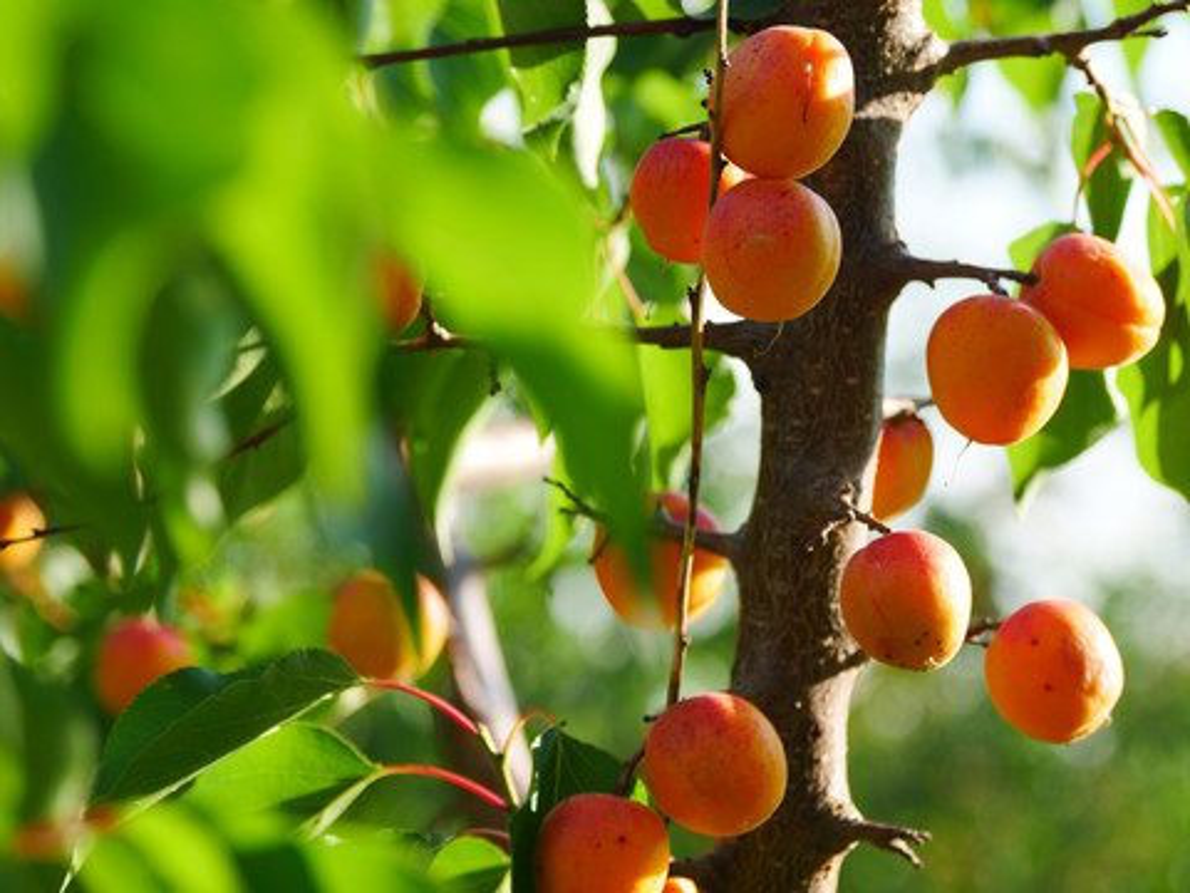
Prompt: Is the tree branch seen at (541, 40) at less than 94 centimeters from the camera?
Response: yes

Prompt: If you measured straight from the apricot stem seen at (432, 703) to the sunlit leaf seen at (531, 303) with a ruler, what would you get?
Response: 37.8 centimeters

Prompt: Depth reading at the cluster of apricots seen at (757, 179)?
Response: 62.5 centimeters

